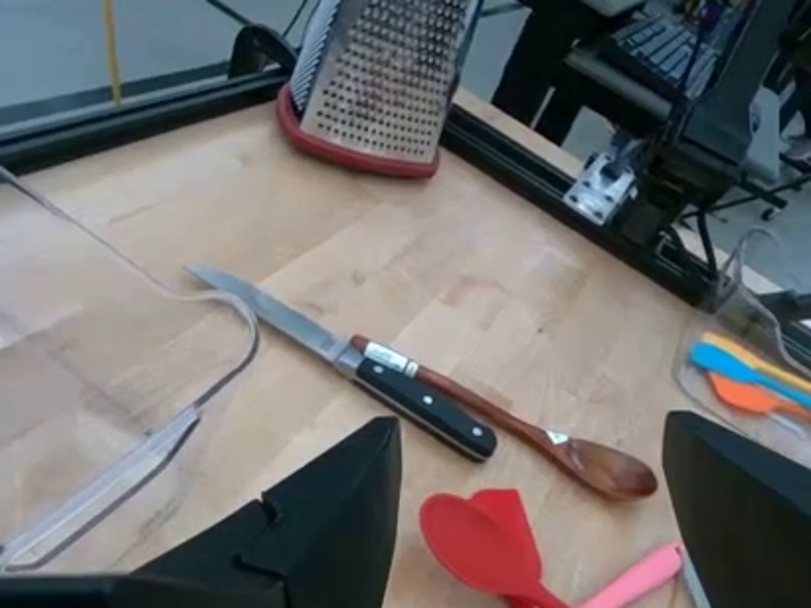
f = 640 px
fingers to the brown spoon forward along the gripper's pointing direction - 27.4 cm
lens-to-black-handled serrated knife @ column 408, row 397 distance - 39.2 cm
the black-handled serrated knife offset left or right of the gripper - 4.8 cm to the left
